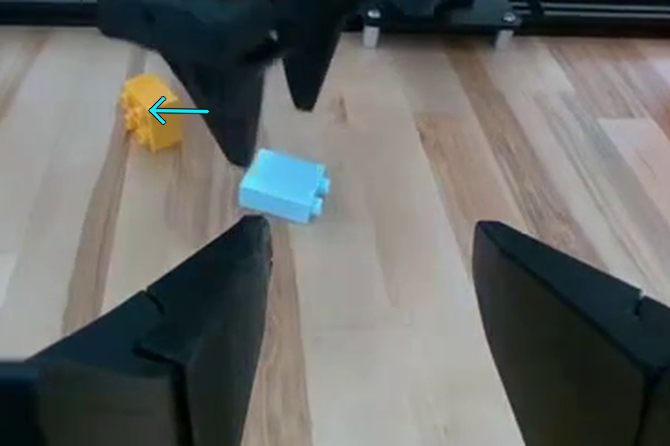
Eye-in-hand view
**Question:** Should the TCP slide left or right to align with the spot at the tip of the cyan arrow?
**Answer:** Left.

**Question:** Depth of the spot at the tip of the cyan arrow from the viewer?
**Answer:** About 32.9 cm.

